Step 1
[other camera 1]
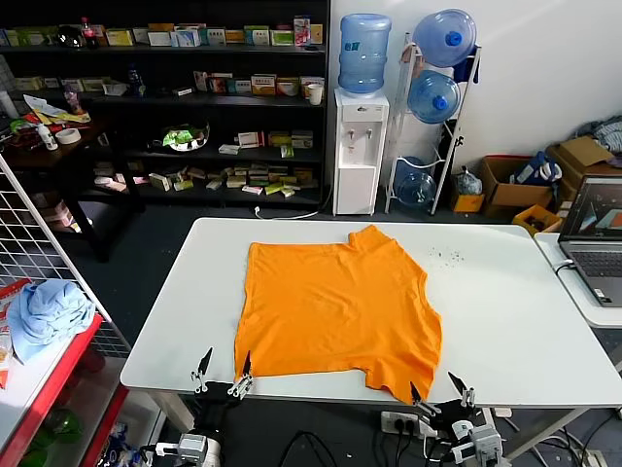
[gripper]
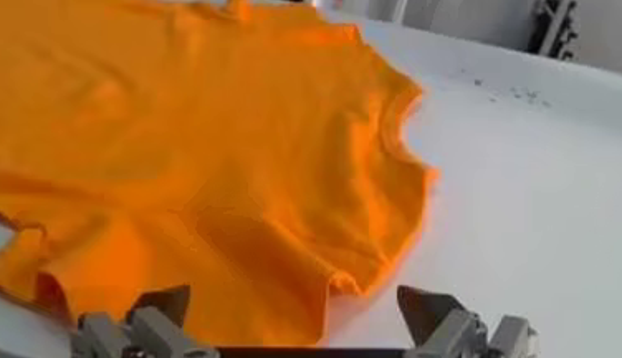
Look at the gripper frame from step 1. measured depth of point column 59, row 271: 246 mm
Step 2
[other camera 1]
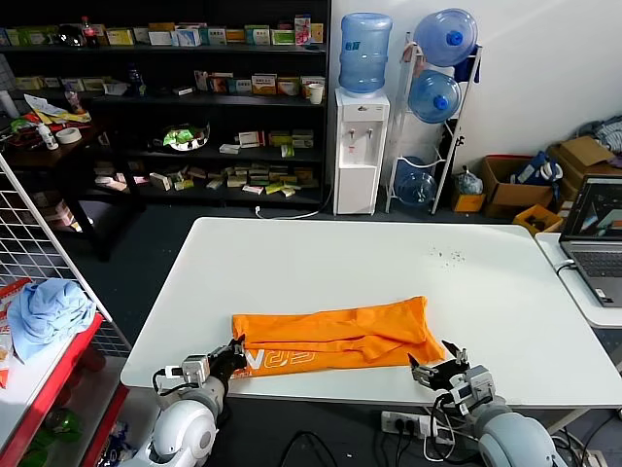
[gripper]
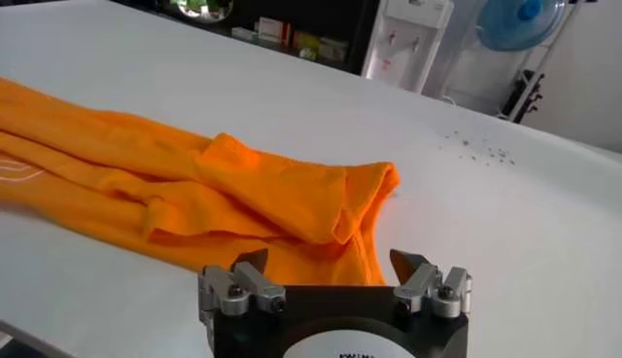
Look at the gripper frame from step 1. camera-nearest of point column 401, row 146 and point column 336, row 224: point column 336, row 224
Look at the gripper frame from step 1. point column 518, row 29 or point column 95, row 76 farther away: point column 518, row 29
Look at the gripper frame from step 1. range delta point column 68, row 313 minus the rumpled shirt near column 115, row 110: -157 mm
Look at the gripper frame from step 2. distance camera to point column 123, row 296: 220 mm
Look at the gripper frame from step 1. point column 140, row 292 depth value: 271 mm
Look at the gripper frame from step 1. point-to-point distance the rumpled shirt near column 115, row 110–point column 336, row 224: 189 mm
